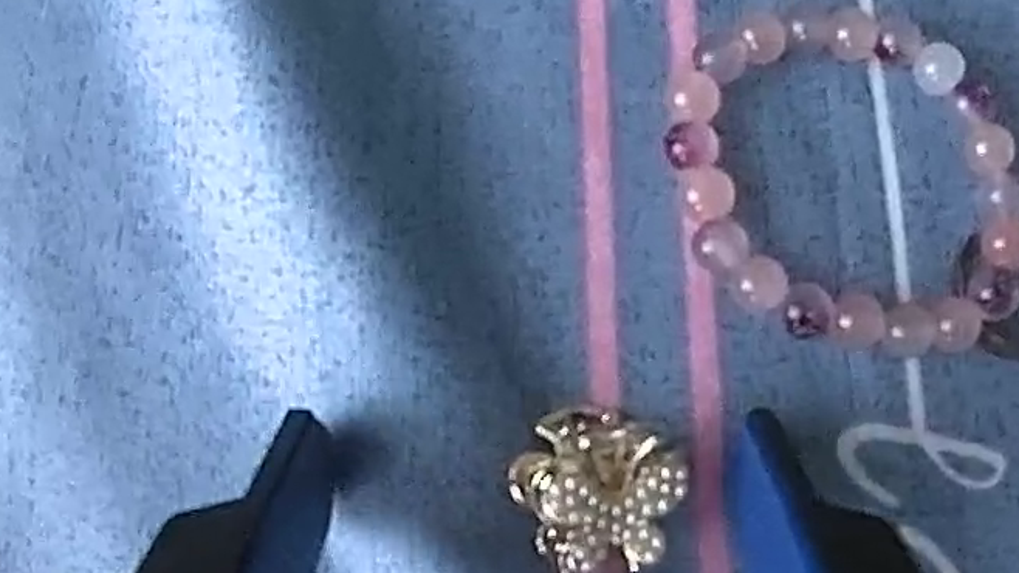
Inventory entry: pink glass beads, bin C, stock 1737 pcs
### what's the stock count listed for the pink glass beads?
The listed stock is 1737 pcs.

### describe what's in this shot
A gripper's two dark jaws are over blue-grey fabric, with a shiny gold ornament covered in small pearly beads between them, a pink beaded bracelet at upper right, and pink and white cords running down the fabric.

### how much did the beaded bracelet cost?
I can't tell the bracelet's price from a photo.

### Can you estimate how wide the gold flower brooch at pixel (601, 494) actually is? Report lengths in centimetres. Digits only.
2.3

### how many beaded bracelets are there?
There is one beaded bracelet.

### Checking: how far is the gold flower brooch at pixel (601, 494) from my camera right now? Report lengths in centimetres. Digits only.
12.1

